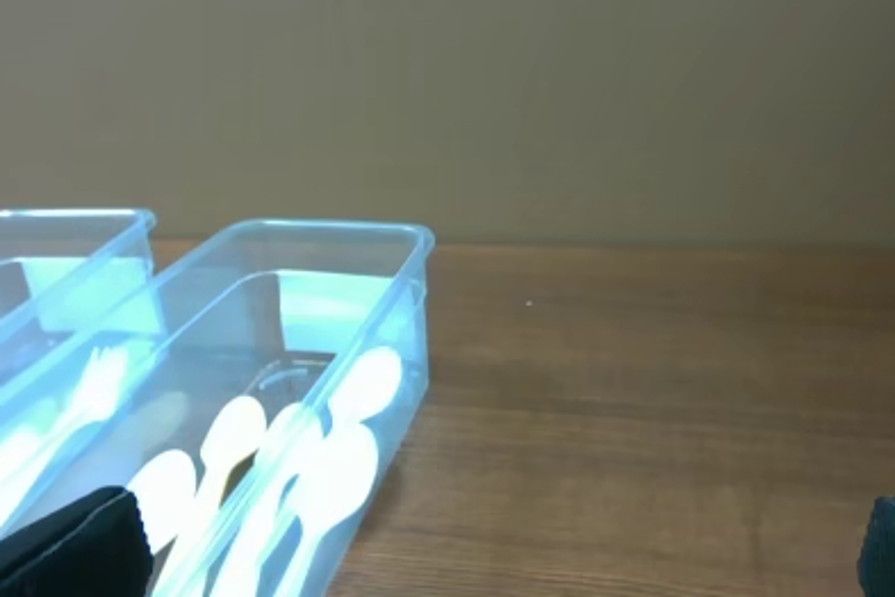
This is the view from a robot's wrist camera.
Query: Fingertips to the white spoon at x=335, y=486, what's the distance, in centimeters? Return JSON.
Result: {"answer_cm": 24.7}
